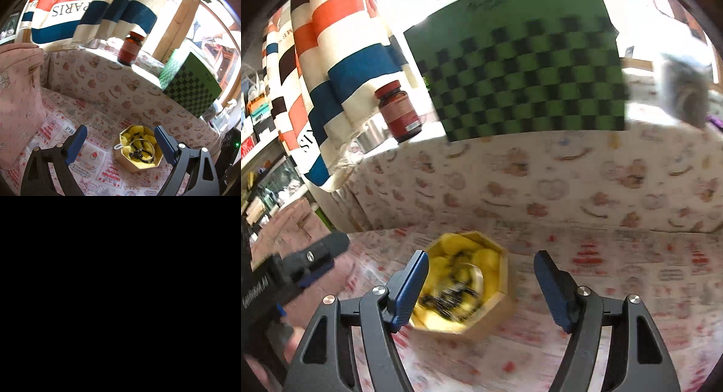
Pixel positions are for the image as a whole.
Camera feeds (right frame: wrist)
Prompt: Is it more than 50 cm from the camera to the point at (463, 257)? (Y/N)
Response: N

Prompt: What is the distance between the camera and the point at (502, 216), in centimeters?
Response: 27.2 cm

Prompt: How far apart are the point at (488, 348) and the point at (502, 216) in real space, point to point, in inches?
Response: 7.1 in

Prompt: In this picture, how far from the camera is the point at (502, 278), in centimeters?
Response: 15.4 cm

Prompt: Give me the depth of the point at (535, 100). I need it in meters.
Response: 0.130 m

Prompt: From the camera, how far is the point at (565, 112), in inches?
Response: 5.0 in

